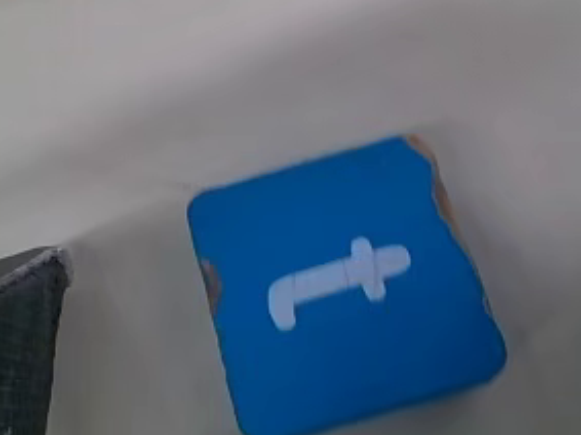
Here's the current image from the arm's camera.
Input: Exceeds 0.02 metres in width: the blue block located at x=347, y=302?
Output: yes
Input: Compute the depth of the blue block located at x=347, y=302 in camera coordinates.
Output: 9.3 centimetres
